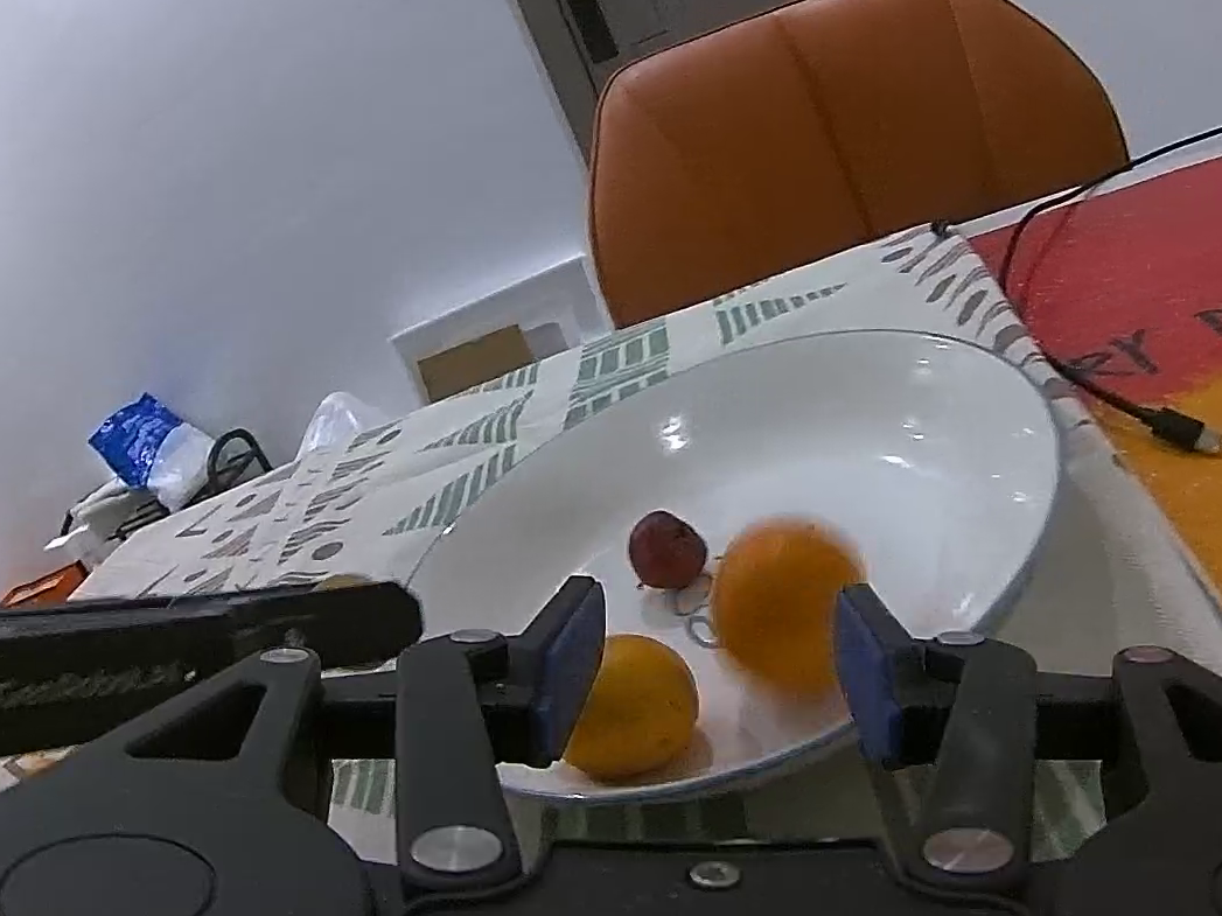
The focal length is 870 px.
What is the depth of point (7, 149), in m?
1.57
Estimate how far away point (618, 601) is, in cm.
28.0
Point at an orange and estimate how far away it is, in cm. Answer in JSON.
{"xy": [634, 722], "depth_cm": 19.2}
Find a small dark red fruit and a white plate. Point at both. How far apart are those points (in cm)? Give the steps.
Small dark red fruit: pixel (667, 549), depth ≈ 26.9 cm
White plate: pixel (913, 443), depth ≈ 27.6 cm
Offset in the image plane ≈ 8.5 cm
Depth offset = 27.6 − 26.9 = 0.7 cm
Total distance = √(offset in the image plane² + depth offset²) = √(8.5² + 0.7²) = 8.5 cm
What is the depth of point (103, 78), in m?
1.53
